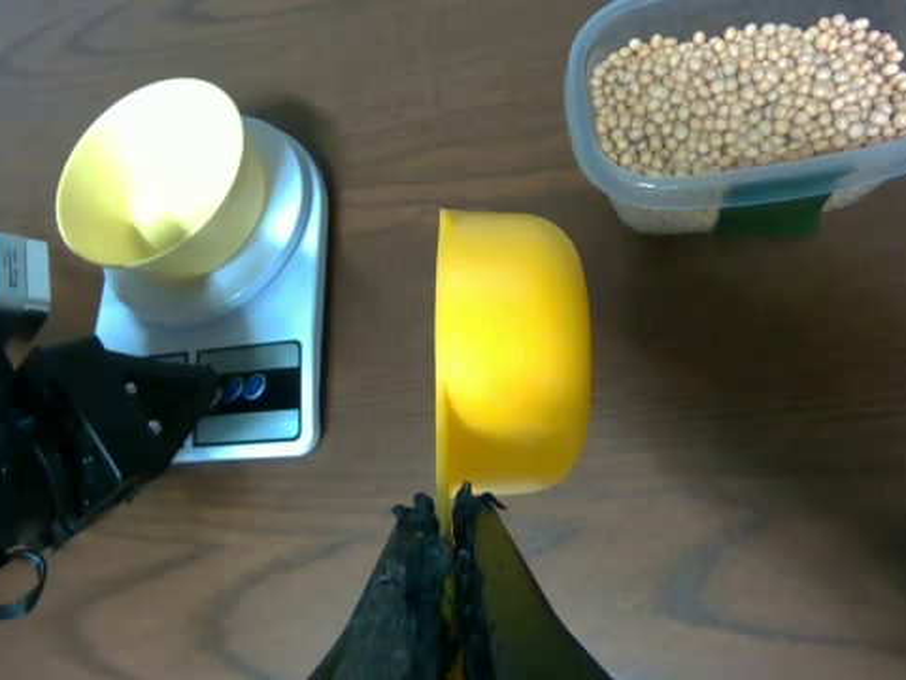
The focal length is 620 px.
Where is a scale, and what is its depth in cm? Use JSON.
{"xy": [233, 320], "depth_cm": 35.4}
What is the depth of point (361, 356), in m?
0.350
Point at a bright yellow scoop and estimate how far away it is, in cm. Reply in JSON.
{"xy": [514, 322], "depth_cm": 10.0}
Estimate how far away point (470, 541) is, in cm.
7.8
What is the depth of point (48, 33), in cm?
55.1
